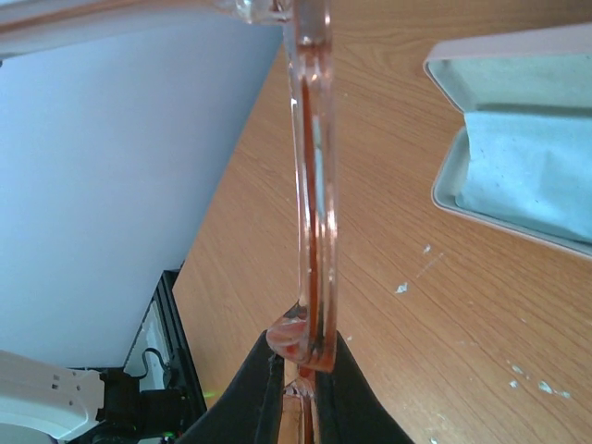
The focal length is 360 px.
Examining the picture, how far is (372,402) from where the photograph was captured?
6.1 cm

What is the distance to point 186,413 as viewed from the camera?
1.670ft

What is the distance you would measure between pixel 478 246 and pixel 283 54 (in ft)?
1.460

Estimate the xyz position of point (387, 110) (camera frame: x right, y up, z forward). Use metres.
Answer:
(0.090, 0.109, 0.357)

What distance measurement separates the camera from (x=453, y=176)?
0.896ft

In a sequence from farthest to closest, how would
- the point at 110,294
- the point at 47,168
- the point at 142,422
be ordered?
the point at 110,294
the point at 47,168
the point at 142,422

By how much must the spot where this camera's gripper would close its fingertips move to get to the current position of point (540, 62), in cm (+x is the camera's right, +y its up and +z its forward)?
(12.0, 11.1, 8.2)

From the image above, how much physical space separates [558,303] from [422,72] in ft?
0.739

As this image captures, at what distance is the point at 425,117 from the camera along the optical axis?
0.318m

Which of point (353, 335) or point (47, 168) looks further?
point (47, 168)

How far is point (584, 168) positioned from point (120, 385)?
1.735 feet

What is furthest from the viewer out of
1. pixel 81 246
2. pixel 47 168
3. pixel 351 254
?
pixel 81 246

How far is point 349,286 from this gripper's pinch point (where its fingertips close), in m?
0.255

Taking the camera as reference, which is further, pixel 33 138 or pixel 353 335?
pixel 33 138

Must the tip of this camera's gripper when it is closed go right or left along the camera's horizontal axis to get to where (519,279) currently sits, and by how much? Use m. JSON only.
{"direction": "right", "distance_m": 0.141}

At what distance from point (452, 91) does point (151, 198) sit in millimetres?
581

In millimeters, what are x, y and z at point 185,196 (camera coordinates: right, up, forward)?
(-216, 47, 710)

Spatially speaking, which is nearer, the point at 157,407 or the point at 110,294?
the point at 157,407

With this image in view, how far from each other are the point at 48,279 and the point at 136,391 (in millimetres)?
337

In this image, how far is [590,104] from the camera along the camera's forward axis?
0.647ft

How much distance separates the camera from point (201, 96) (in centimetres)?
63.8

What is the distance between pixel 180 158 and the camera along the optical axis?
2.207ft

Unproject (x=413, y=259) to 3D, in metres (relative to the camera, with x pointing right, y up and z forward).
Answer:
(0.096, -0.032, 0.295)

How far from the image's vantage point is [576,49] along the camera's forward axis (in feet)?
0.523

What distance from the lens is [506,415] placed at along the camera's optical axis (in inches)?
8.55

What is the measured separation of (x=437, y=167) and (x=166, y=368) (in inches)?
21.89

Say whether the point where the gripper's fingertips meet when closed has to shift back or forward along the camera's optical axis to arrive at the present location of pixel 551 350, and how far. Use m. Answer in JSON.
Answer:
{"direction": "forward", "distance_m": 0.111}
